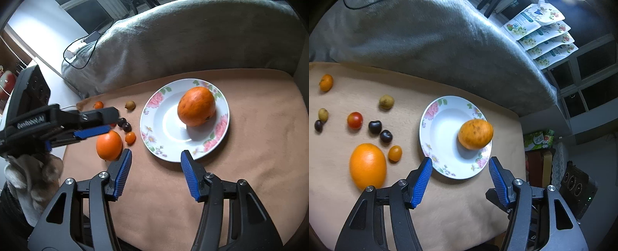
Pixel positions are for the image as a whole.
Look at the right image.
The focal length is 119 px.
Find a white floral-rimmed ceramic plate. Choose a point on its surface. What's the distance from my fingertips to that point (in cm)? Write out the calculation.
Where the fingertips would meet: at (460, 159), depth ≈ 13.1 cm
White floral-rimmed ceramic plate: at (432, 123), depth ≈ 22.8 cm
Ahead = object depth − fingertip depth = 22.8 − 13.1 = 9.7 cm
Right of the fingertips ≈ -5.5 cm
Down from the fingertips ≈ -4.3 cm
Total distance = √(ahead² + right² + down²) = √(9.7² + (-5.5)² + (-4.3)²) = 12.0 cm
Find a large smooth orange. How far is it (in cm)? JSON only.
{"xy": [368, 166], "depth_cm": 11.6}
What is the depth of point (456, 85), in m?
0.274
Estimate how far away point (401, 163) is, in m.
0.187
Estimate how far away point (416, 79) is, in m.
0.235
